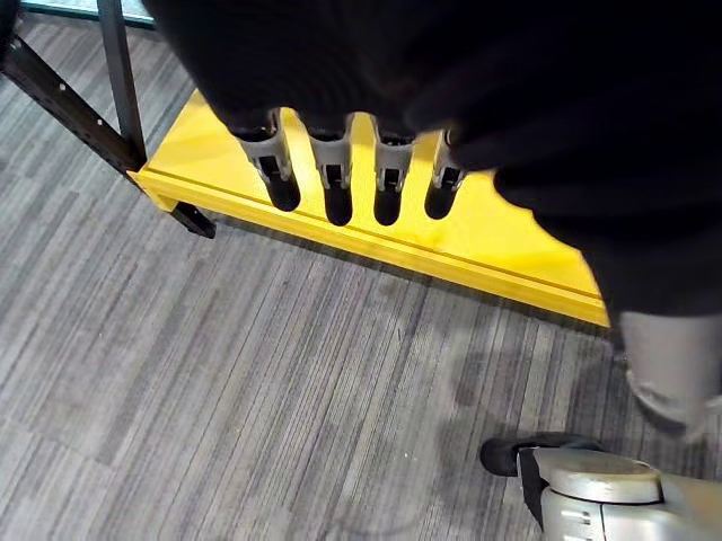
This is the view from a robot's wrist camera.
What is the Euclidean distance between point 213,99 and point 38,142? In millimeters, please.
They're about 1098mm apart.
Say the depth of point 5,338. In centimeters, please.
Somewhere near 67.0cm.
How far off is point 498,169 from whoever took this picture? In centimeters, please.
The camera is 6.8cm from point 498,169.
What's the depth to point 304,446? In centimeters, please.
Around 55.7cm.
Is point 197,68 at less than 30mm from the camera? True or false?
false
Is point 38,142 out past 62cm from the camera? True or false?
true
